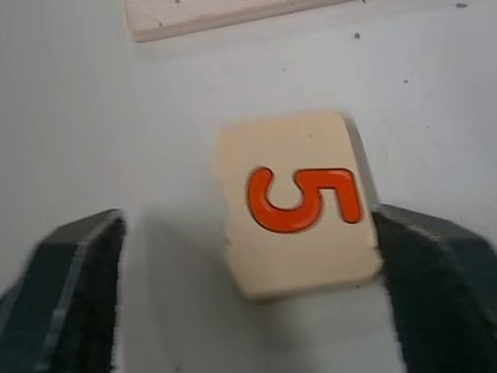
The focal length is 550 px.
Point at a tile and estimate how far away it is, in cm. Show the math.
Pixel: (300, 232)
Opposite edges: (229, 215), (362, 191)
Size in the image = √((362 − 229)² + (215 − 191)²) = 135 px
True size ≈ 2.7 cm
Depth = focal length × true size ÷ size in the image = 550 × 2.7 ÷ 135 = 11.0 cm
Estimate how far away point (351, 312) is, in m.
0.100
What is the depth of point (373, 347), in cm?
9.7
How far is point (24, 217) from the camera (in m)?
0.116
